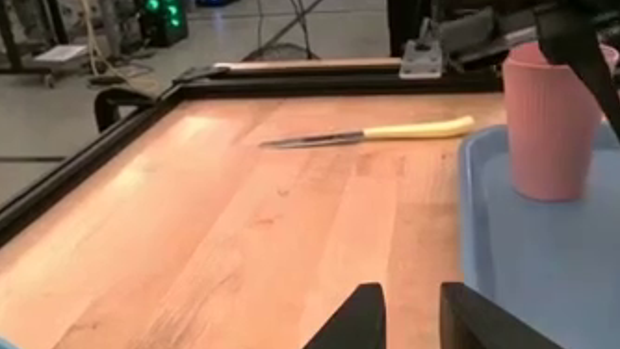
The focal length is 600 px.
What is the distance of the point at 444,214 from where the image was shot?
471 millimetres

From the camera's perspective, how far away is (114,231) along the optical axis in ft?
1.675

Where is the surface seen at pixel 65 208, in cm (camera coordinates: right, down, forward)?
(-22.1, 3.2, 56.0)

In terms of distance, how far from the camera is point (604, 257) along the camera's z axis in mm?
394

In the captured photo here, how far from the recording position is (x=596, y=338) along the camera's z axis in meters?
0.323

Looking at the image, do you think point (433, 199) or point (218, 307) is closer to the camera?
point (218, 307)

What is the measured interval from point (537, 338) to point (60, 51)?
15.893 feet

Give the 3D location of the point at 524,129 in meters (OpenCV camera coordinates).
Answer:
(0.167, -0.035, 0.459)

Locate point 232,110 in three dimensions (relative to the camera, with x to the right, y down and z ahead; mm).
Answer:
(-96, -81, 779)

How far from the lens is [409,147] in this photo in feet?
1.987

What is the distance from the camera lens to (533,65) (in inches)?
16.94

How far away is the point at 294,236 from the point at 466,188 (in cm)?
14.4

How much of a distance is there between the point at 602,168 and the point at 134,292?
1.322 feet

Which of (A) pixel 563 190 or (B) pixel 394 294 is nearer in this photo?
(B) pixel 394 294

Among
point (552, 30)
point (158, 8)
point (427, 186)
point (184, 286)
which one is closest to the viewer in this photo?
point (552, 30)

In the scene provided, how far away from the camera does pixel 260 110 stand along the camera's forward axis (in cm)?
76.8

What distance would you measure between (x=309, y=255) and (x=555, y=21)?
228 mm

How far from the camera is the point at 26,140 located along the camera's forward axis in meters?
3.506

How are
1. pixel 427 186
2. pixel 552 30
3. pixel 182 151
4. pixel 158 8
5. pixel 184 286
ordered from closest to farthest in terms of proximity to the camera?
pixel 552 30
pixel 184 286
pixel 427 186
pixel 182 151
pixel 158 8

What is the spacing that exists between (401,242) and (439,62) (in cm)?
42.8

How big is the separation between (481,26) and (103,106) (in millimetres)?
610

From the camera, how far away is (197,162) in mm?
628

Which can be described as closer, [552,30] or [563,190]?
[552,30]
